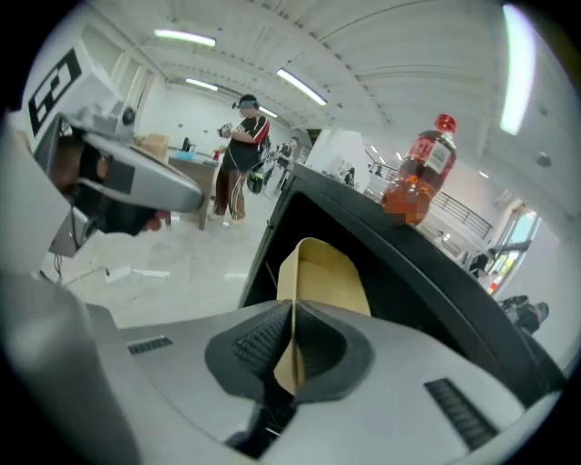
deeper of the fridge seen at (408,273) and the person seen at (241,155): The person
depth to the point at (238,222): 209 cm
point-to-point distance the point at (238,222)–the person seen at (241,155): 101 cm
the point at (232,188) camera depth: 174 cm
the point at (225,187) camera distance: 179 cm
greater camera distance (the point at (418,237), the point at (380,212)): The point at (380,212)
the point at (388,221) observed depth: 10 cm
